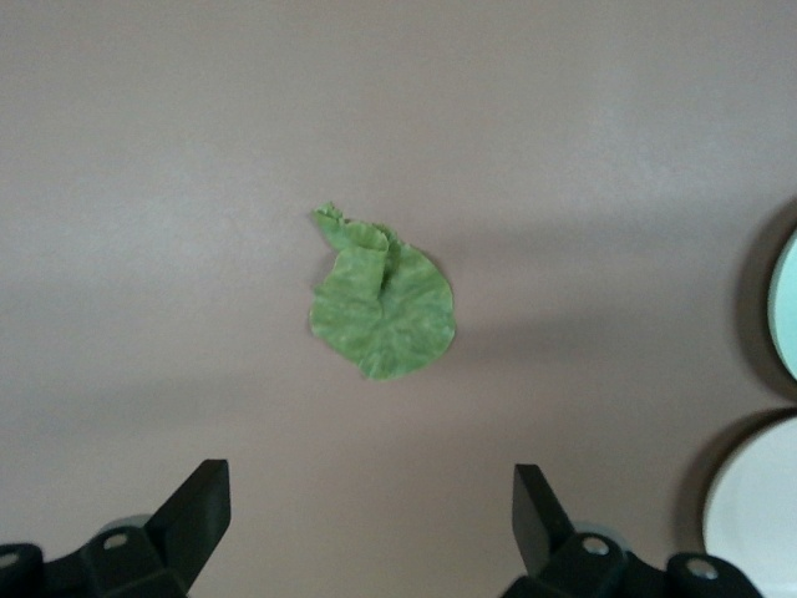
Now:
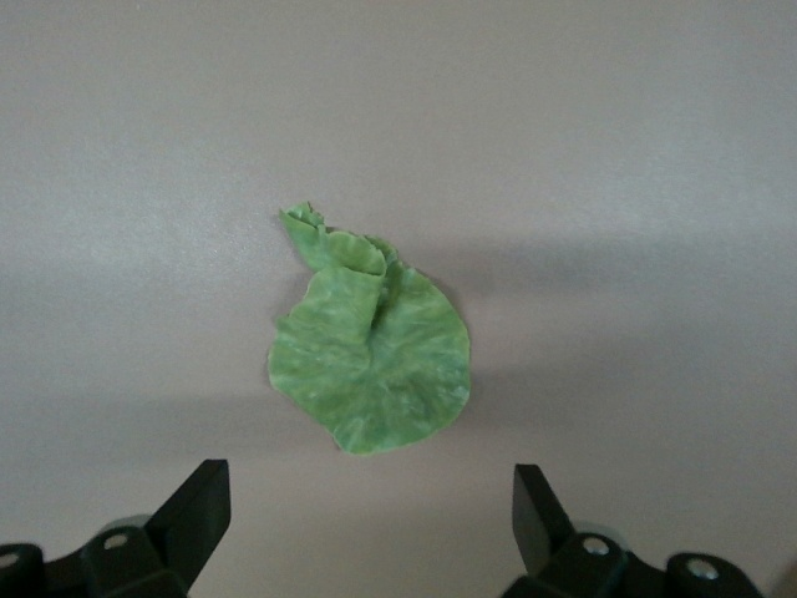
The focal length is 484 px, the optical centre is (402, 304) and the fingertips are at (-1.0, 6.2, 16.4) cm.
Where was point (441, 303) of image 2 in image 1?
[429, 268]
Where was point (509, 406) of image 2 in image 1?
[485, 341]
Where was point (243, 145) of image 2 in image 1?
[281, 164]
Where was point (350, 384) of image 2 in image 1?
[369, 329]
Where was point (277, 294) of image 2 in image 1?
[313, 269]
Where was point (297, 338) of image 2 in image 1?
[329, 299]
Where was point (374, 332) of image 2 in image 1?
[383, 291]
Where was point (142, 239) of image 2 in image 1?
[215, 237]
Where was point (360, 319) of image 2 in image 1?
[373, 282]
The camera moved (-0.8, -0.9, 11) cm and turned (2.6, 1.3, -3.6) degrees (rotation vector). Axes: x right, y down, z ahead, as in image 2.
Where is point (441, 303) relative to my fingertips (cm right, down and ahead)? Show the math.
Same point in image 1: (429, 268)
Lens distortion: small
With the camera's turn undone = (429, 268) rotated by (-2.6, -1.3, 3.6) degrees = (419, 291)
Disparity in x = 419 - 441 = -22 px
Pixels from centre = 419 - 402 = 17 px
Depth = (focal length * move right - pixels from centre * move ahead) / disparity = (484 * (-0.8) - 17 * 11) / (-22) = (-387.2 - 187) / (-22) = -574.2 / (-22) = 26.1 cm
Right of the camera = (x - centre x) * depth / focal length = (441 - 402) * 26.1 / 484 = 2.1 cm
Down from the camera = (y - centre y) * depth / focal length = (303 - 304) * 26.1 / 484 = -0.1 cm
From the fingertips = (right, down, depth) - fingertips = (2.1, -0.1, 26.1) - (-1.0, 6.2, 16.4) = (3.1, -6.3, 9.7) cm
Between the fingers? no
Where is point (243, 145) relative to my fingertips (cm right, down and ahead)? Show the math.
Same point in image 1: (281, 164)
Lens distortion: small
With the camera's turn undone = (281, 164) rotated by (-2.6, -1.3, 3.6) degrees = (279, 179)
Disparity in x = 279 - 243 = 36 px
Pixels from centre = 279 - 402 = -123 px
Depth = (focal length * move right - pixels from centre * move ahead) / disparity = (484 * (-0.8) - (-123) * 11) / 36 = (-387.2 - (-1353)) / 36 = 965.8 / 36 = 26.8 cm
Right of the camera = (x - centre x) * depth / focal length = (243 - 402) * 26.8 / 484 = -8.8 cm
Down from the camera = (y - centre y) * depth / focal length = (145 - 304) * 26.8 / 484 = -8.8 cm
From the fingertips = (right, down, depth) - fingertips = (-8.8, -8.8, 26.8) - (-1.0, 6.2, 16.4) = (-7.8, -15.0, 10.4) cm
Between the fingers? no
